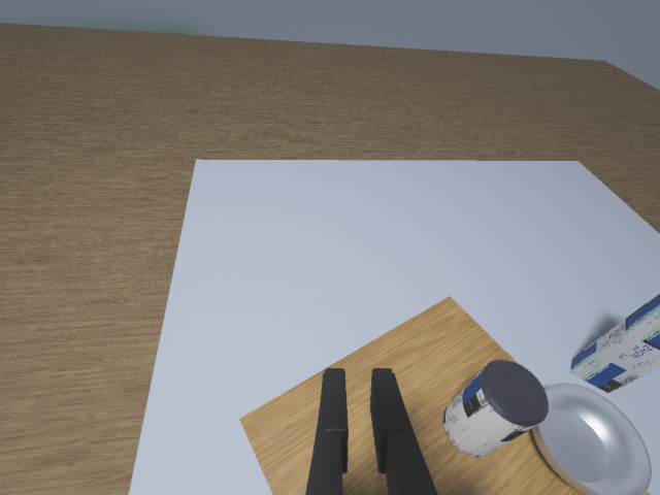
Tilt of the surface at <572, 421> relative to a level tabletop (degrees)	0
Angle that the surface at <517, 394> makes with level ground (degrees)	0
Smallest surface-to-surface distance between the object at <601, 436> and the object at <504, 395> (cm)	3.1
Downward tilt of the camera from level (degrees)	46
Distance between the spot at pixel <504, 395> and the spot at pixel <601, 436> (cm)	21.1
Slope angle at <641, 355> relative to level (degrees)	90
